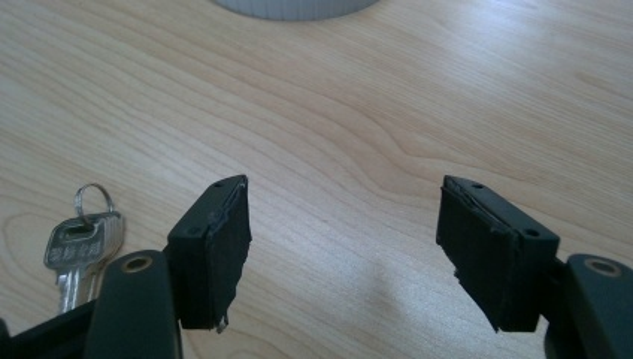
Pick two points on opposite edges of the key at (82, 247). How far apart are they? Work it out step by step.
Actual span ≈ 4.4 cm
Opposite edges: (59, 291), (109, 196)
Apparent span = sqrt((109 - 59)^2 + (291 - 196)^2) = 107 px
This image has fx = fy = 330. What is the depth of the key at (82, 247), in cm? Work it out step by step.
Distance = focal length * actual span / apparent span = 330 * 4.4 / 107 = 13.6 cm
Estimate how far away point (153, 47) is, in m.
0.197
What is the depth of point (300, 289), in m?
0.135
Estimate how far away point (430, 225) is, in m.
0.151
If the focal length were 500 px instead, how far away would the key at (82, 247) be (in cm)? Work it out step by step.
Distance = focal length * actual span / apparent span = 500 * 4.4 / 107 = 20.6 cm
